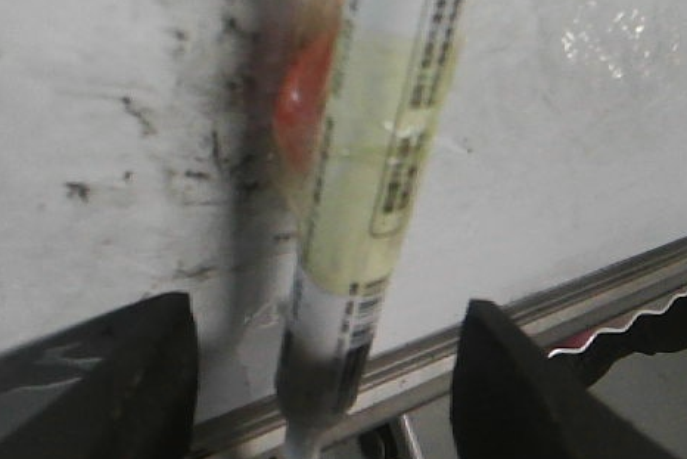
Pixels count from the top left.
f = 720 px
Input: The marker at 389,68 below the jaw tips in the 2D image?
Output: No.
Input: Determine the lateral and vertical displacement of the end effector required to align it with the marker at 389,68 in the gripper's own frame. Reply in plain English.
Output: Shift it 0.3in to the right and 1.9in up.
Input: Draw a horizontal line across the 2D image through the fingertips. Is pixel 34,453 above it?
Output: No.
